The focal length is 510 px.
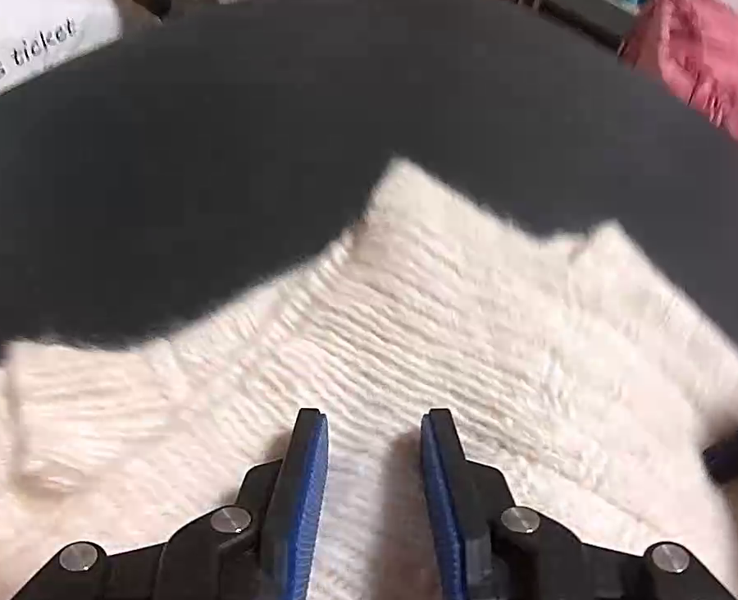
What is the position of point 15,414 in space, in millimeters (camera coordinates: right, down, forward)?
(-103, 34, 118)

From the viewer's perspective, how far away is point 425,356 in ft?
0.487

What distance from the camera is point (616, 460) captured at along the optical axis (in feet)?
0.439

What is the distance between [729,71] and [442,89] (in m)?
0.780

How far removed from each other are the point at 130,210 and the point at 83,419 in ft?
0.332

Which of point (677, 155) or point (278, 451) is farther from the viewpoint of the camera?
point (677, 155)

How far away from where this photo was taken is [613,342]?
0.540ft

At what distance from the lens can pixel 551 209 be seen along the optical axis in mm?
250

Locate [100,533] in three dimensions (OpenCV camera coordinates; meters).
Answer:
(-0.066, 0.058, 0.102)

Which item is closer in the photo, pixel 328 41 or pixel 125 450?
pixel 125 450

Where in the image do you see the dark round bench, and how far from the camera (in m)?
(218, 143), 0.228 m

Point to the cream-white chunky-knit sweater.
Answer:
(464,373)

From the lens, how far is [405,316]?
0.157 metres

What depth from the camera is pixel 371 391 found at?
140 mm

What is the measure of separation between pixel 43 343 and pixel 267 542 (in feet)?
0.406

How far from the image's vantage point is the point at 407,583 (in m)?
0.106

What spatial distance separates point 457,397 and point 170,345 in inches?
3.45

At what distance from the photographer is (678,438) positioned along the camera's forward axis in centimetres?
14.7

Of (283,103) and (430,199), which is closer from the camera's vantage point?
(430,199)
